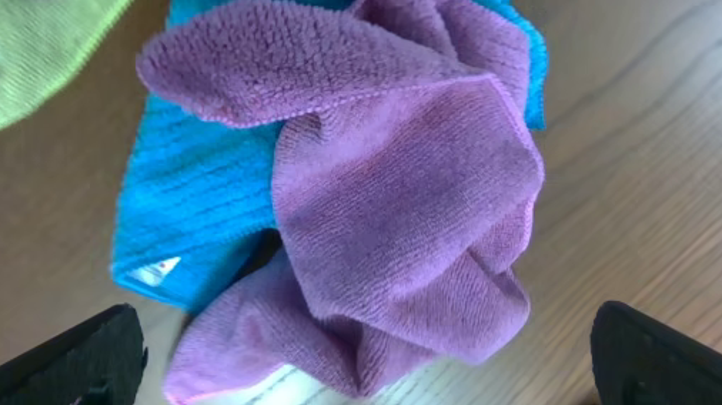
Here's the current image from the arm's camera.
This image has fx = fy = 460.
Q1. Tell me how far the end effector's fingertips are from the cloth seen at (x=390, y=79).
A1. Roughly 0.086 m

